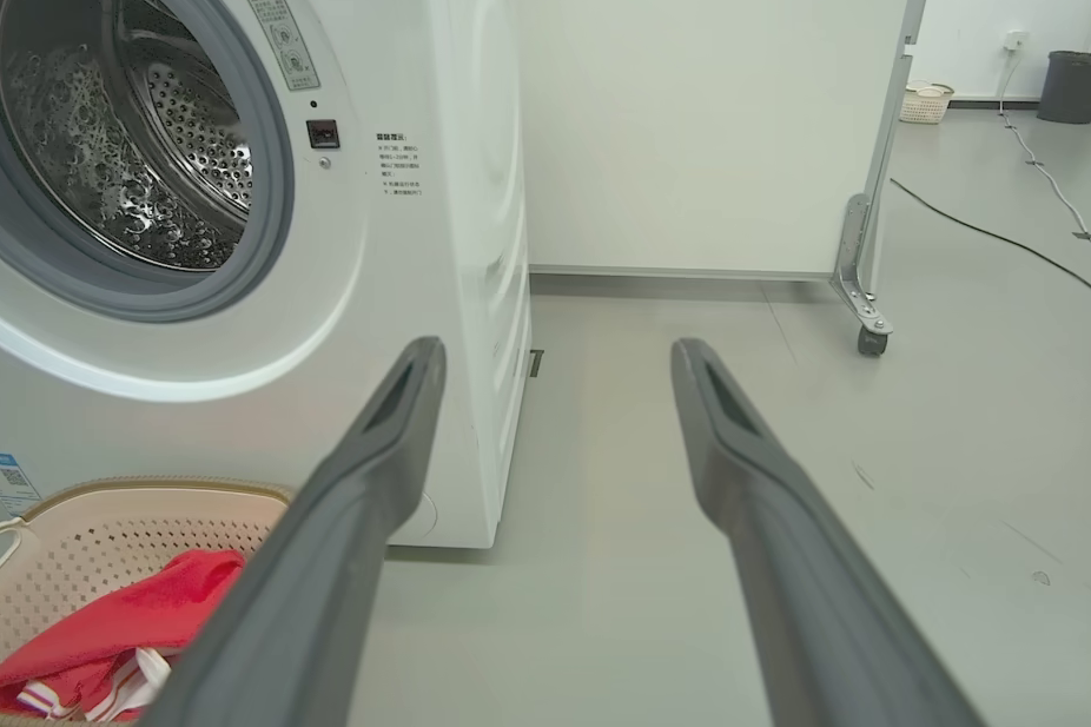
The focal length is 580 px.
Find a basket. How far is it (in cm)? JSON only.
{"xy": [103, 534], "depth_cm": 56.2}
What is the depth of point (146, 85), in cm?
77.6
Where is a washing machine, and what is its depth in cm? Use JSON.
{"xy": [150, 88], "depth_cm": 77.8}
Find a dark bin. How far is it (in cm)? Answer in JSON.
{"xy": [1077, 68], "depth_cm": 235.1}
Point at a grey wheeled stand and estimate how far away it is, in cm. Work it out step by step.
Position in the image: (857, 216)
Opposite edges: (846, 209), (870, 355)
Size in pixels = √((870 - 846)² + (355 - 209)²) = 148 px
True size ≈ 26.3 cm
Depth = focal length · true size / size in pixels = 580 · 26.3 / 148 = 103.1 cm
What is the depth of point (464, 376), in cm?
49.7
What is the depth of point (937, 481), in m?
0.722
